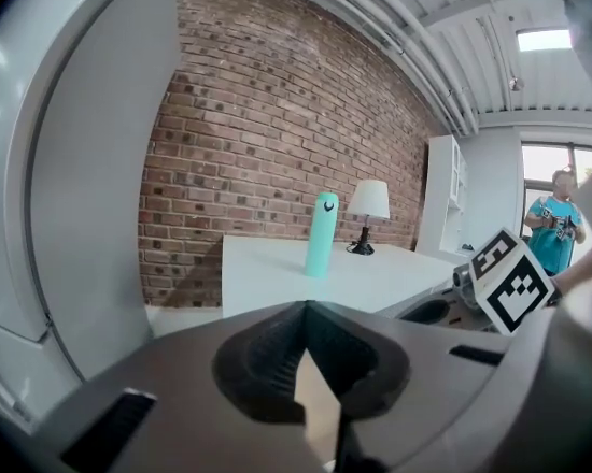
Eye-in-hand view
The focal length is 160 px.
| nearest pick (point <448, 266>, point <424, 95>) | point <448, 266> |
| nearest pick (point <389, 100>, point <293, 214>) | point <293, 214> |
| nearest pick (point <343, 117>, point <198, 216>) | point <198, 216> |
| point <336, 154> z distance from camera | 873 mm |
| real distance point <389, 100> to point <336, 154> | 841 mm |
| Euclidean distance point <343, 117> to point <448, 266> | 1097 mm |
| point <198, 216> / point <424, 95> distance | 2628 mm |
